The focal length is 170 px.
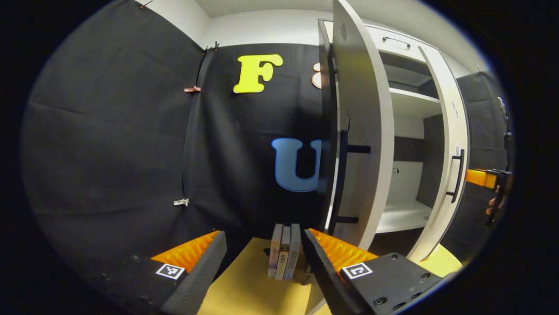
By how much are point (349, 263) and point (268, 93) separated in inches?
38.57

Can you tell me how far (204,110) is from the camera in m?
0.886

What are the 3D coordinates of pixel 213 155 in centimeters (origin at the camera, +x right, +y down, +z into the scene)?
(-39.2, -1.0, 92.1)

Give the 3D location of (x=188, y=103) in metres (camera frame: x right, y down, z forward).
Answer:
(-0.525, -0.363, 0.814)

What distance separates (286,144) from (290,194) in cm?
33.1

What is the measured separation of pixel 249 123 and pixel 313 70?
1.829 feet

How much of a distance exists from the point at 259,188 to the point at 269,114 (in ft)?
1.604

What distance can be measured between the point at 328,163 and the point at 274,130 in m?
0.554

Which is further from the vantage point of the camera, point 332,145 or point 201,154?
point 201,154

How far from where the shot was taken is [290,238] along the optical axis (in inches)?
22.15

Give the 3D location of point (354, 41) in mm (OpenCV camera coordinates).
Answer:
(125, -205, 179)

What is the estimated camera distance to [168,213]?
0.666 meters

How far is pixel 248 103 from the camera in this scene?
3.004 feet

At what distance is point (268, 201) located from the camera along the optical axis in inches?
37.07

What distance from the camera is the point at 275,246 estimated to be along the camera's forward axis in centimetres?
53.9

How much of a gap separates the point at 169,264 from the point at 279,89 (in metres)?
0.998

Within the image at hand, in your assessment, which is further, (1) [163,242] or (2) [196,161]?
(2) [196,161]

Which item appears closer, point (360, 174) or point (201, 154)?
point (360, 174)

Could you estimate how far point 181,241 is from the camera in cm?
72.7

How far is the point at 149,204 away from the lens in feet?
1.779

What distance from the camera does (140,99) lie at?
0.469 m

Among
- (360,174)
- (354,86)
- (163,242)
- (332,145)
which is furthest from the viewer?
(163,242)

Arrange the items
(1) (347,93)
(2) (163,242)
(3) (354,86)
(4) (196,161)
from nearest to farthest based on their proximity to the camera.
1. (3) (354,86)
2. (1) (347,93)
3. (2) (163,242)
4. (4) (196,161)
